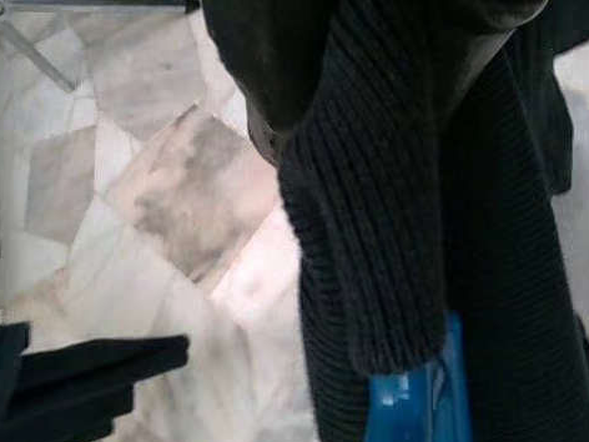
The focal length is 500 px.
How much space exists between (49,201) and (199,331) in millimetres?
552

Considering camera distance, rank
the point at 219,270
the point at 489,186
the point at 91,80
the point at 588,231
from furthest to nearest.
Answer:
1. the point at 91,80
2. the point at 219,270
3. the point at 588,231
4. the point at 489,186

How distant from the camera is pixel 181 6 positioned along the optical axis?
3.253ft

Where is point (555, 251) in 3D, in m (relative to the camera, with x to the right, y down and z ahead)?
(0.052, 0.006, 0.098)

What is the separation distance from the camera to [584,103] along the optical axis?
2.158ft

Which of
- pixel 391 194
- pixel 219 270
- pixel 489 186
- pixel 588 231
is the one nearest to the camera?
pixel 391 194

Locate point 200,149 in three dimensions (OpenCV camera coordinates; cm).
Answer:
(-19.0, -14.5, 100.5)

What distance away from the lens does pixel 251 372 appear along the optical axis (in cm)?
93.5

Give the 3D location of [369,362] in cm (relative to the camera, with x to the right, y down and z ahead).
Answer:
(1.0, 1.8, 6.4)

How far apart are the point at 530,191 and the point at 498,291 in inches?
0.82

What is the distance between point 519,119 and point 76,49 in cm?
130.2

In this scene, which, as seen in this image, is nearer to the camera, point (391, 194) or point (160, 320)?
point (391, 194)

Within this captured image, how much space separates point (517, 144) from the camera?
96mm

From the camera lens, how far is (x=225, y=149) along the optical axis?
974 millimetres

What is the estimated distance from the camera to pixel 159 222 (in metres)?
1.06

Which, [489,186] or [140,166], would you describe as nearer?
[489,186]

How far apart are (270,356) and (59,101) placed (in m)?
0.82

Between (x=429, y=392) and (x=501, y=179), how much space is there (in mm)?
46

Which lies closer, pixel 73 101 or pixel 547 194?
pixel 547 194

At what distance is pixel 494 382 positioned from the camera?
0.313 ft

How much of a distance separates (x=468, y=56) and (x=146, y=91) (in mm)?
1108

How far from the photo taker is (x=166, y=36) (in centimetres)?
105.2

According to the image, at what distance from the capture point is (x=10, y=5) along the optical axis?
878 millimetres
